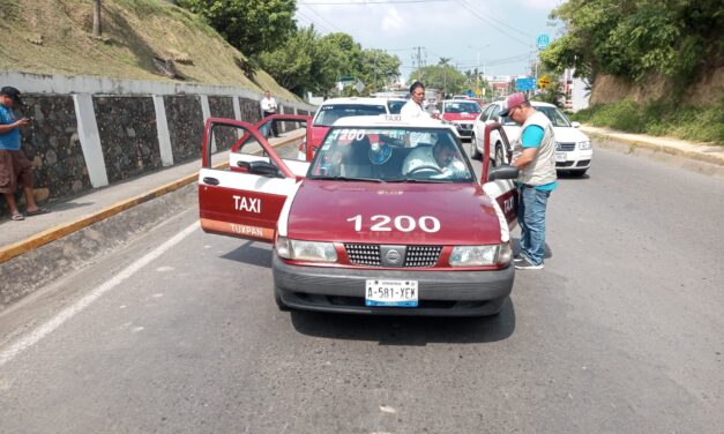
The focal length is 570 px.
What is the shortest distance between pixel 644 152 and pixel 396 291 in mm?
14876

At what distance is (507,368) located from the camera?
359 cm

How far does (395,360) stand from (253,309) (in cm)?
138

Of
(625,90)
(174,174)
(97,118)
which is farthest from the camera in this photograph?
(625,90)

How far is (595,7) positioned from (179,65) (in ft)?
68.4

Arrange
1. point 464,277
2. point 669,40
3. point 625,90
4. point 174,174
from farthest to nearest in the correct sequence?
point 625,90 → point 669,40 → point 174,174 → point 464,277

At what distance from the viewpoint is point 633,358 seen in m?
3.73

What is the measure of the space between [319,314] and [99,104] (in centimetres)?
711

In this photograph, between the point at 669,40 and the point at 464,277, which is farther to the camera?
the point at 669,40

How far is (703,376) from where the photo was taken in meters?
3.49

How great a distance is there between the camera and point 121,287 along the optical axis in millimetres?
5117

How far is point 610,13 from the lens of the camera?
1086 inches

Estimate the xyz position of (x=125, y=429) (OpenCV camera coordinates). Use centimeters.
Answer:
(-120, 108, 290)

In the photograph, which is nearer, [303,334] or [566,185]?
[303,334]

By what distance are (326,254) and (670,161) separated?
13.4 metres

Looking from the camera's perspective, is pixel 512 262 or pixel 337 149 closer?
pixel 512 262

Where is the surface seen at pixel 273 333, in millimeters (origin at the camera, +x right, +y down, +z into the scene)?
(-636, 830, 4098)

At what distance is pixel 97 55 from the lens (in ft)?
68.1

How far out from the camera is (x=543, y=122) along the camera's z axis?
17.9ft

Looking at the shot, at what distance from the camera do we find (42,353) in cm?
382

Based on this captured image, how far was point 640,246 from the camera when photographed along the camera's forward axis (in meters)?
6.53

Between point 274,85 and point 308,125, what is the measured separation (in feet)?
135

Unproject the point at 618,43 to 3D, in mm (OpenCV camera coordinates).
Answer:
(9779, -6629, 21859)
